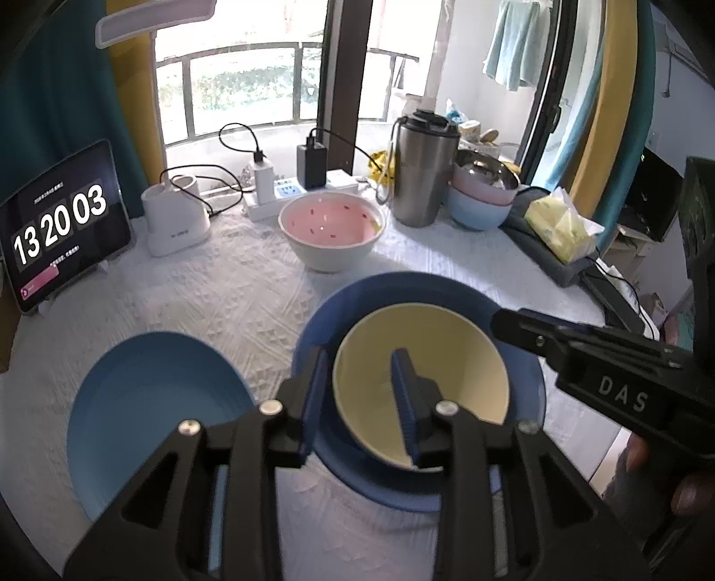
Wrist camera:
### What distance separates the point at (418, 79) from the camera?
65.2 inches

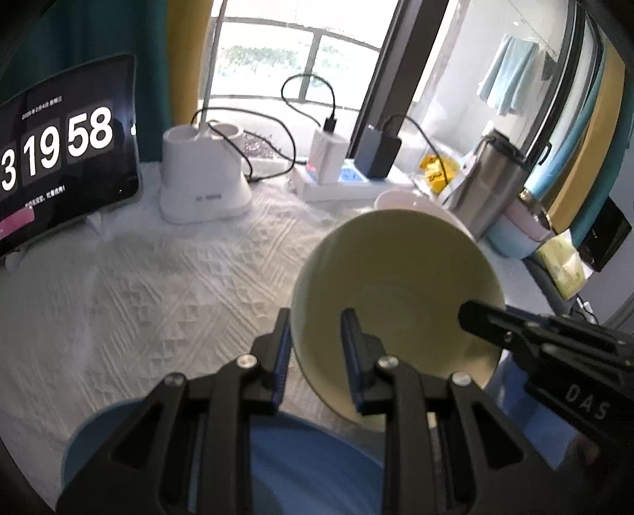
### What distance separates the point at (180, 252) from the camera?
7.3 inches

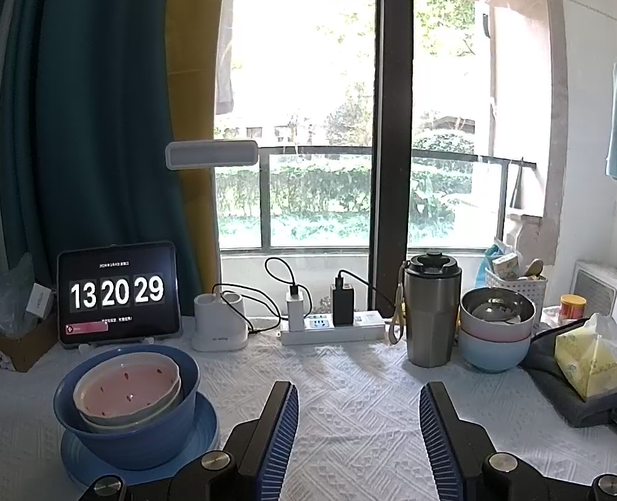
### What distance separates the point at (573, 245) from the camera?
79.3 inches

